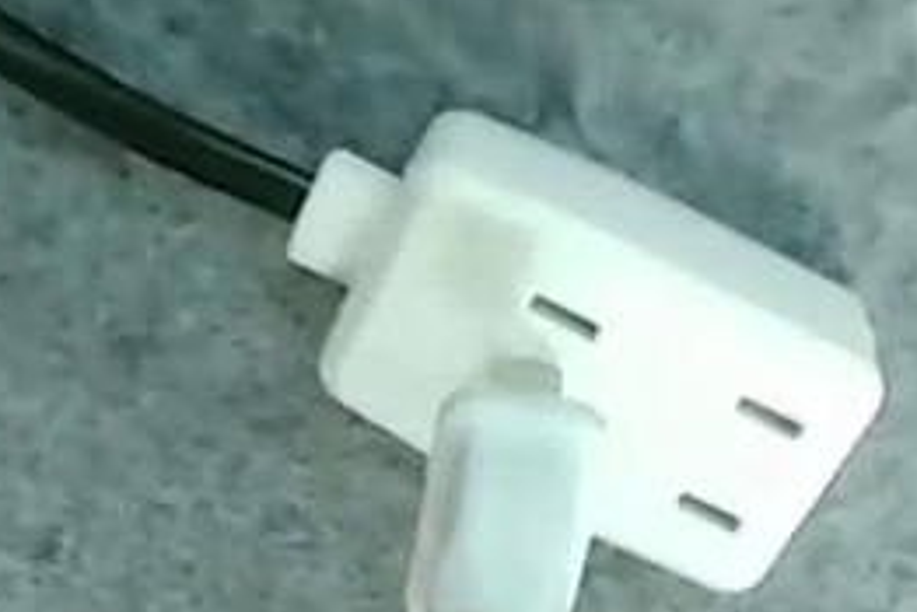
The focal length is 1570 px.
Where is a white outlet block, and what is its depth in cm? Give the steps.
Location: (726, 365)
Endpoints: (307, 207), (838, 467)
Apparent size = sqrt((838 - 307)^2 + (467 - 207)^2) = 591 px
Physical size ≈ 5.3 cm
Distance from the camera = focal length * physical size / apparent size = 1570 * 5.3 / 591 = 14.1 cm
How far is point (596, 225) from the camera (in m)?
0.133
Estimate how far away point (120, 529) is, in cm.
16.7
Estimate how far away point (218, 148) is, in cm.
14.2
